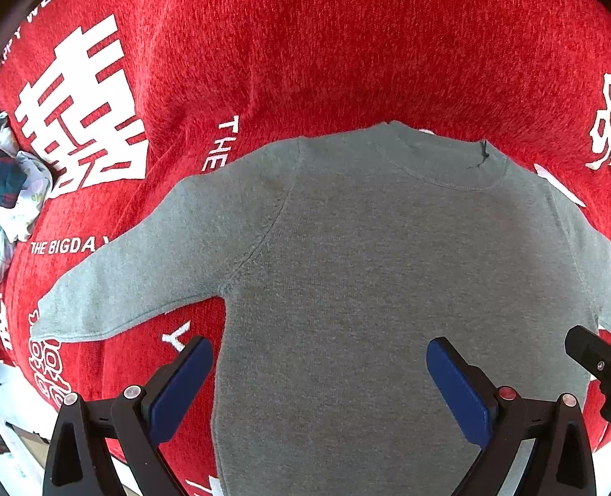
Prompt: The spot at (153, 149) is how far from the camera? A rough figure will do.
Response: It's roughly 38 centimeters from the lens.

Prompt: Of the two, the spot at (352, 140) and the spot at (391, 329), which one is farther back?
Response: The spot at (352, 140), by depth.

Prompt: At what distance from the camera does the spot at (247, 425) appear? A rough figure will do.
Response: Depth: 18 centimeters.

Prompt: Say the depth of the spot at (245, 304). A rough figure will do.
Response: 23 centimeters or so.

